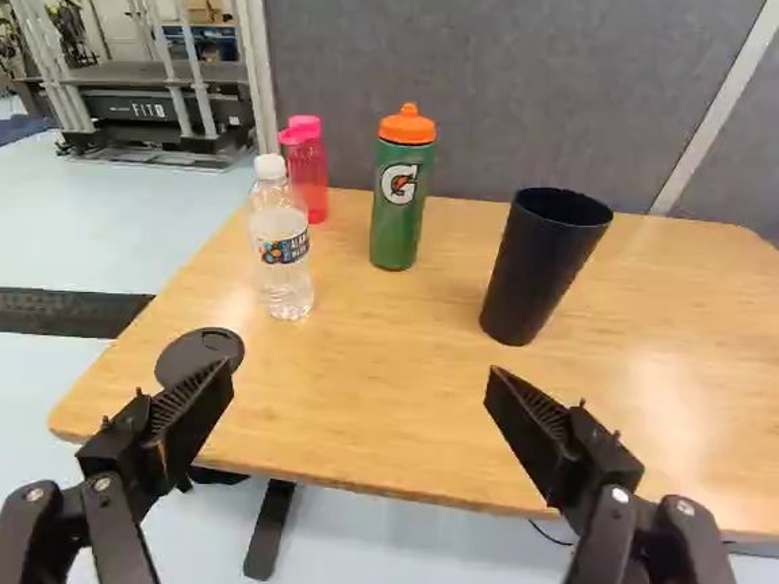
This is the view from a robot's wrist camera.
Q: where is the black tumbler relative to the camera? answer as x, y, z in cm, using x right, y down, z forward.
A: [17.6, -2.5, 31.2]
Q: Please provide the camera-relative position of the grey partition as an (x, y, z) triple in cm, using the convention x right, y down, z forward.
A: [18.1, -39.8, 59.4]
